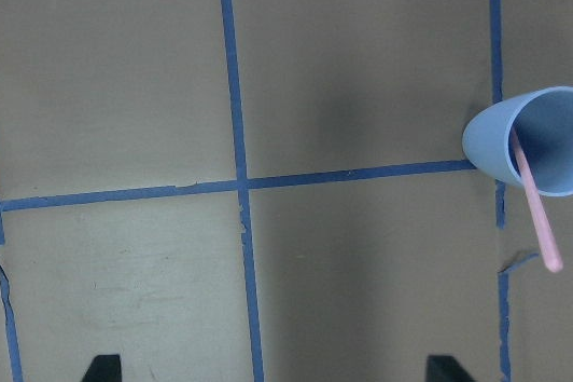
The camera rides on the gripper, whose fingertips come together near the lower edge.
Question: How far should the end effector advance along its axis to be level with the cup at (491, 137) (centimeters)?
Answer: 23.3 centimeters.

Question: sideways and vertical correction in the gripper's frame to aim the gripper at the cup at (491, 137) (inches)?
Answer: 7.5 inches to the right, then 2.8 inches up.

